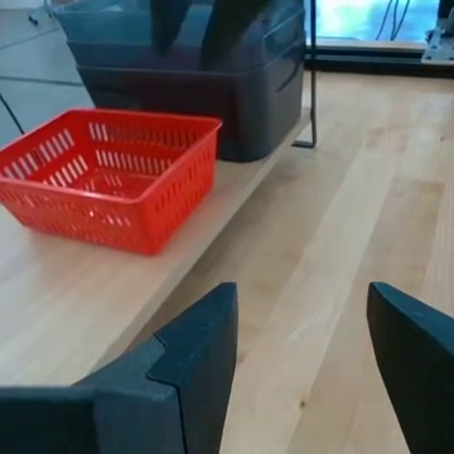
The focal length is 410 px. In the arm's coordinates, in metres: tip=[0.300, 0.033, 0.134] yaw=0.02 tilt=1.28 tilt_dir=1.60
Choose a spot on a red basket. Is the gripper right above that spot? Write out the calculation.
Red basket: pixel (101, 180)
Going straight down, the gripper lands: below the image
Offset right in the image ≈ -0.167 m
Offset up in the image ≈ 0.253 m
Image right, in the arm's axes = (cos(yaw), sin(yaw)) = (cos(0.02), sin(0.02)) = (1.000, 0.020)
Image up, in the arm's axes = (-sin(yaw), cos(yaw)) = (-0.020, 1.000)
Move = offset right · image right + offset up · image up = -0.167 · (1.000, 0.020) + 0.253 · (-0.020, 1.000) = (-0.172, 0.250) m
Goal = tip + move = (0.300, 0.033) + (-0.172, 0.250) = (0.128, 0.283) m
Distance to move = √((-0.172)² + 0.250²) = 0.303 m
Lined up (within 0.02 m)? 0.303 ≥ 0.02, so no
